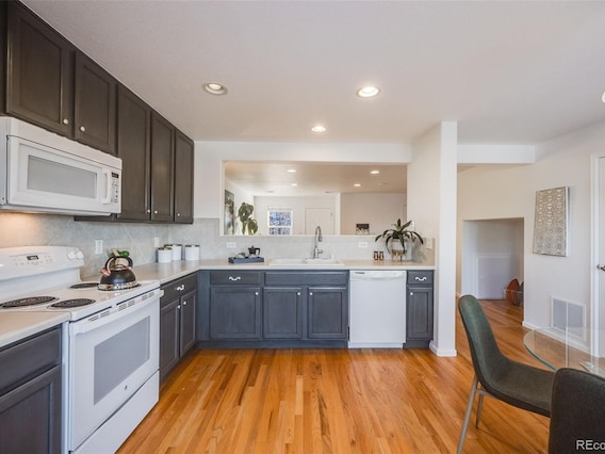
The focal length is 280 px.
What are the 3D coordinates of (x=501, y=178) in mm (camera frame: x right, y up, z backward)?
(2899, 706, -4075)

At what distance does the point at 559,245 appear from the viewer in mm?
3170

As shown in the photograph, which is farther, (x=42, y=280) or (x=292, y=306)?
(x=292, y=306)

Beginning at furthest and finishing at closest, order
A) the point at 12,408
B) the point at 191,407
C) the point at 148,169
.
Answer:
1. the point at 148,169
2. the point at 191,407
3. the point at 12,408

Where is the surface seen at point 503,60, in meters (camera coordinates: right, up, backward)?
(1.25, 1.04, -1.74)

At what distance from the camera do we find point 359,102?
92.5 inches

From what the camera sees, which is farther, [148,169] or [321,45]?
[148,169]

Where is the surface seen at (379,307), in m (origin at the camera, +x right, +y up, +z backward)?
(0.81, -0.84, -2.94)

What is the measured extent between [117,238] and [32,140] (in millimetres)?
1370

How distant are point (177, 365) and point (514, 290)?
5.24m

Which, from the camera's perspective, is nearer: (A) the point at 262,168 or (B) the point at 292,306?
(B) the point at 292,306

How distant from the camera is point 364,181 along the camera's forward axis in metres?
6.25

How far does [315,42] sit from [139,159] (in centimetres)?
168

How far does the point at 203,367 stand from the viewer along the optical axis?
8.45 ft

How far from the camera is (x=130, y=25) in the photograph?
58.8 inches

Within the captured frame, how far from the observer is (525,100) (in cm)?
231

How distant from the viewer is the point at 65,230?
6.51 ft

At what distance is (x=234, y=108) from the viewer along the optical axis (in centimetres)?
249

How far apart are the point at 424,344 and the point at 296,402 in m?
1.65

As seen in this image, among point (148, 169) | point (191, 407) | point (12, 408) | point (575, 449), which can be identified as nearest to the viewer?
point (575, 449)

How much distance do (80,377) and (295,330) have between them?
191 centimetres

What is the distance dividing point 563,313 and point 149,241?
466cm

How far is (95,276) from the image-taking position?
2189 millimetres
